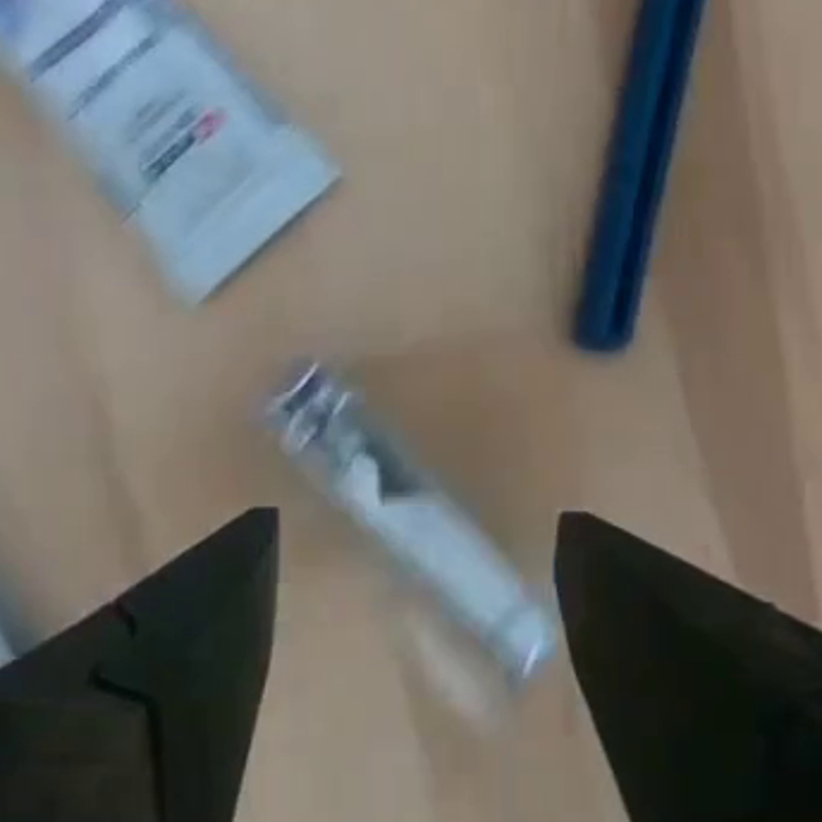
Query: Measure the sideways offset of the small silvery tube at pixel (402, 519) from the jaws. Measure in meters.
Result: left: 0.002 m
Query: How much reach is still needed along the approach axis to get level with the small silvery tube at pixel (402, 519)? Measure in meters.
Result: 0.041 m
